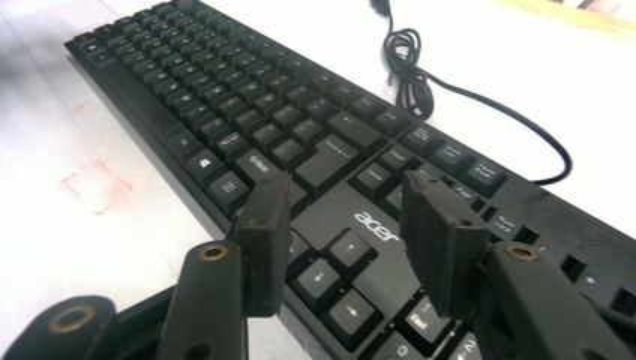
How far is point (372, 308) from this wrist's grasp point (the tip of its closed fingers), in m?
0.048

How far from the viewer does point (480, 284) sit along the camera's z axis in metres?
0.069

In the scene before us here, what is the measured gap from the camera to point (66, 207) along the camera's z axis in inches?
7.39

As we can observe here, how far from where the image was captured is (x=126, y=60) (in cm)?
25.5

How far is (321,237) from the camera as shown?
0.150 meters

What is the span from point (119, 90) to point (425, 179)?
0.232 meters

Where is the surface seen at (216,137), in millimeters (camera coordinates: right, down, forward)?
(-60, -25, 193)

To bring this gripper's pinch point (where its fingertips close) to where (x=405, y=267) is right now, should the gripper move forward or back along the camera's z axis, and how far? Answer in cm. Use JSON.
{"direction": "forward", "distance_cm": 2.7}

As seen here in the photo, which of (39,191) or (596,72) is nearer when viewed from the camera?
(39,191)

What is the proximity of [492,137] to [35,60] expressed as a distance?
39.1 cm

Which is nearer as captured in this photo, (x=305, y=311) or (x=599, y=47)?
(x=305, y=311)

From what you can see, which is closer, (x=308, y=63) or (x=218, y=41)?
(x=308, y=63)

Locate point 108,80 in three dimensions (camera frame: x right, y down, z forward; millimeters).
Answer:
(-157, -75, 243)

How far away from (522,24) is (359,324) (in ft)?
1.100

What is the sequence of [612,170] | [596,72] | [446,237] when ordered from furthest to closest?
[596,72], [612,170], [446,237]

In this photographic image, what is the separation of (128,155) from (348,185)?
5.89 inches

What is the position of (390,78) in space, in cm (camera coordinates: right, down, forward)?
(5.7, -7.9, 25.5)

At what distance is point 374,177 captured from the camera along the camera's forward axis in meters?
0.166

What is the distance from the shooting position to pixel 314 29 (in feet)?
1.029

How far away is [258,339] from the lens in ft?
0.455

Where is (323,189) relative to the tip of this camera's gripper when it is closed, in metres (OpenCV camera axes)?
(-0.006, -0.001, 0.054)

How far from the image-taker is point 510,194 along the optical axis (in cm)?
15.9

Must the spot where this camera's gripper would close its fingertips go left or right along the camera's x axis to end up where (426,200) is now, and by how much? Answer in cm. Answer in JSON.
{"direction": "right", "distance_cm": 1.9}

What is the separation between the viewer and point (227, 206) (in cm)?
16.1

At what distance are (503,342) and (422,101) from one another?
6.78 inches

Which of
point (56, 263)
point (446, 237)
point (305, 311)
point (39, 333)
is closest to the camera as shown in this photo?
point (39, 333)
